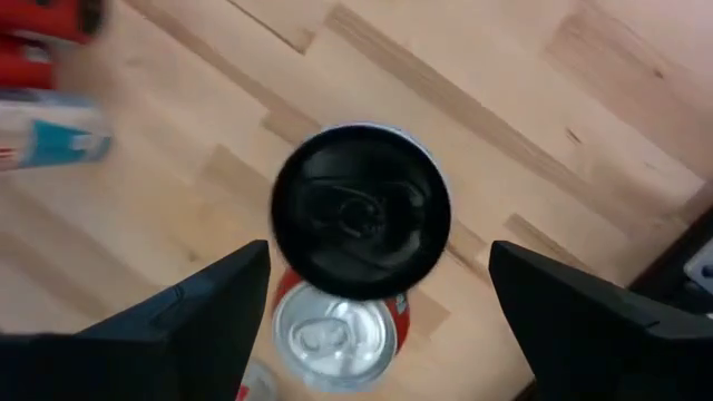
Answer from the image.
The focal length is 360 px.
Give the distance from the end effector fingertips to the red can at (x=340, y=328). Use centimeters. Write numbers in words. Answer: six centimetres
